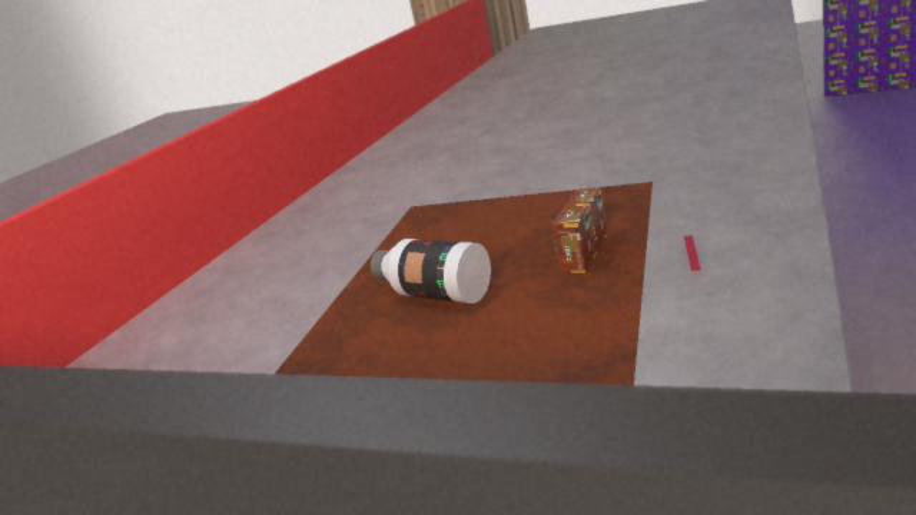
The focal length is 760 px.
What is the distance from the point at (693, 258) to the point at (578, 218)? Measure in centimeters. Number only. 11.3
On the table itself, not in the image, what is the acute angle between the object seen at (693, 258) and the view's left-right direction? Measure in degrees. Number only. 80
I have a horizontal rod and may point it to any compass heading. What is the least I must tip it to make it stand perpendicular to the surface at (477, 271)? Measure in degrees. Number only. 0
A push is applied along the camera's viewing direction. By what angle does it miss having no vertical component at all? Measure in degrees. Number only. 23
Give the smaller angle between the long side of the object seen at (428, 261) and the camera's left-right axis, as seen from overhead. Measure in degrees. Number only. 34
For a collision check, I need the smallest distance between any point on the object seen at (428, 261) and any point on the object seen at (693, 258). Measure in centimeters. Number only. 18.8
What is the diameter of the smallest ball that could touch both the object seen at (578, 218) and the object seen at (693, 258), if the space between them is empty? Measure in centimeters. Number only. 8.2
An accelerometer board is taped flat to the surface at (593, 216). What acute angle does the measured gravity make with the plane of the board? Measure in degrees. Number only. 1
